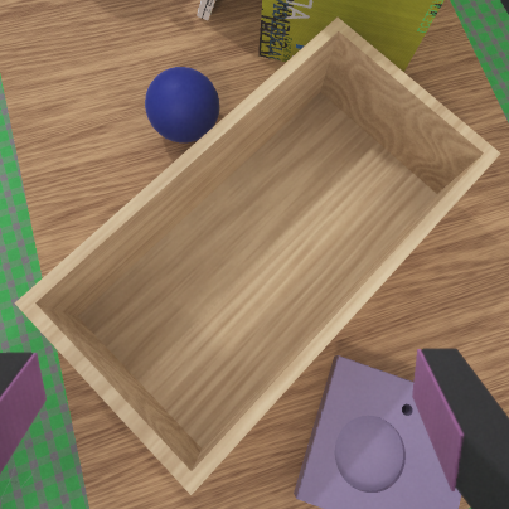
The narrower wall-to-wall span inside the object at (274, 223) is 9.6 centimeters.
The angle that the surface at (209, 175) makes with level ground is 90 degrees.
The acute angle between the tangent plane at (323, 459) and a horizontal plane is 0 degrees.
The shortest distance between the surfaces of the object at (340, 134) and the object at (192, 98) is 1.8 centimeters.
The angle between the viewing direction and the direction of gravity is 13 degrees.
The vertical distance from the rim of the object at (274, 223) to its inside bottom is 5.9 centimeters.
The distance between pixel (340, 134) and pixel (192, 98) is 9.5 centimeters.
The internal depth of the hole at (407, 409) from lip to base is 1.1 centimeters.
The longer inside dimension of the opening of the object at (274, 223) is 19.6 centimeters.
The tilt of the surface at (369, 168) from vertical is 90 degrees.
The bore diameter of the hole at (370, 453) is 3.7 centimeters.
